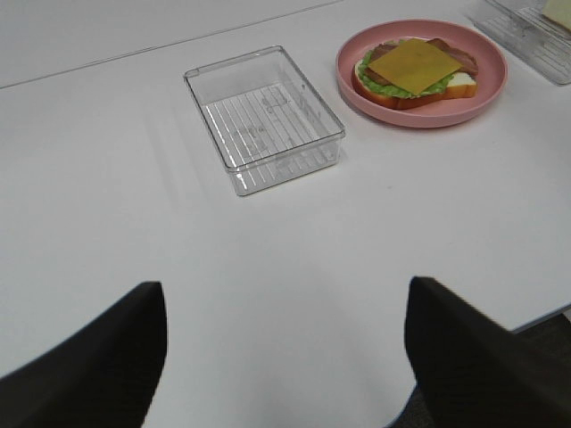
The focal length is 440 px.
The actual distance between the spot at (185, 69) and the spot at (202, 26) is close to 5 inches.
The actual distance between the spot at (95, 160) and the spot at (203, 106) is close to 6 inches.
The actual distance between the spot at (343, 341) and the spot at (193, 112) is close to 14 inches.
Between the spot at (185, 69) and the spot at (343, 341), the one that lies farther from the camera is the spot at (185, 69).
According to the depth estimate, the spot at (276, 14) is 28 inches from the camera.
